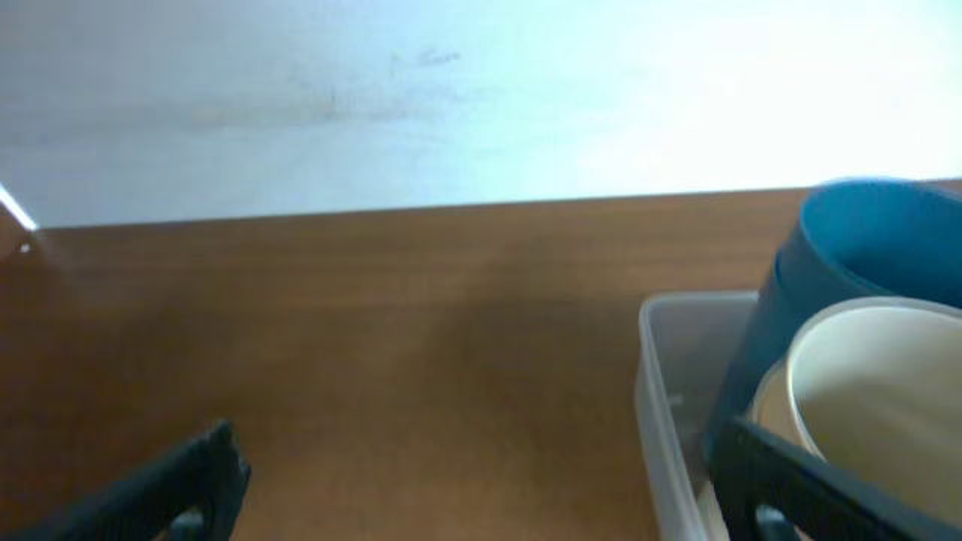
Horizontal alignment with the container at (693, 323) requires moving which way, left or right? Pretty sure it's right.
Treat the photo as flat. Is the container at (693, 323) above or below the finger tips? In the photo, the container at (693, 323) is above the finger tips.
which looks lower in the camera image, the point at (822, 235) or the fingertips The fingertips are lower in the camera image.
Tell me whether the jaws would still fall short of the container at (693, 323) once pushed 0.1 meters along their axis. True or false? True.
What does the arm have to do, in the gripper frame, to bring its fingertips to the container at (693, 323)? Shift 0.145 meters right, 0.107 meters down and 0.214 meters forward.
